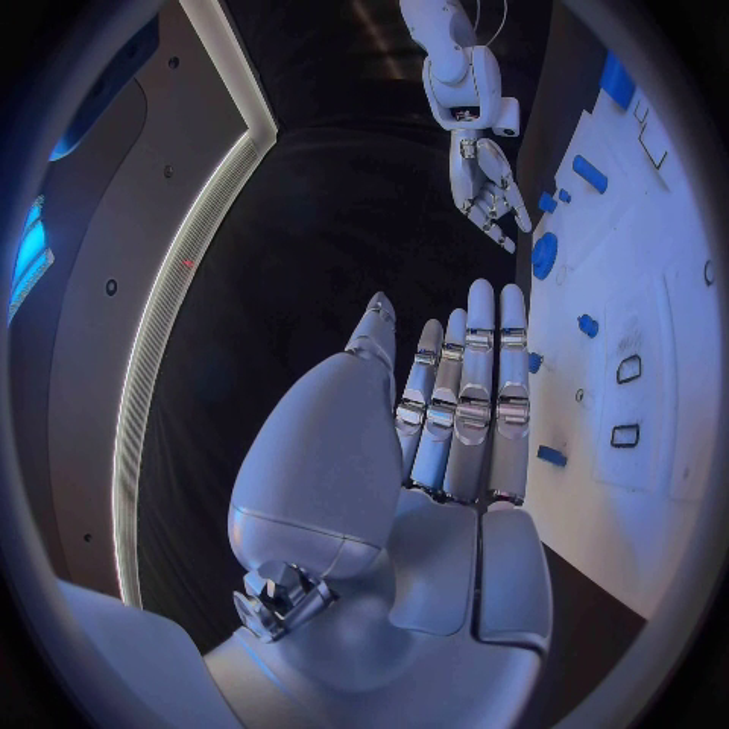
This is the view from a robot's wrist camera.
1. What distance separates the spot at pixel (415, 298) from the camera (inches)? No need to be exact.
25
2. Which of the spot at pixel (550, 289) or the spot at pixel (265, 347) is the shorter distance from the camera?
spot at pixel (550, 289)
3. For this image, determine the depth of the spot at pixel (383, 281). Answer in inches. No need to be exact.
27
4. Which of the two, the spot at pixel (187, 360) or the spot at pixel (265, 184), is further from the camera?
spot at pixel (265, 184)
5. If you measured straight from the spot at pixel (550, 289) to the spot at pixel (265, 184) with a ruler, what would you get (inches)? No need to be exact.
53
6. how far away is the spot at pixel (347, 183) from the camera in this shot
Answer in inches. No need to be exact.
31
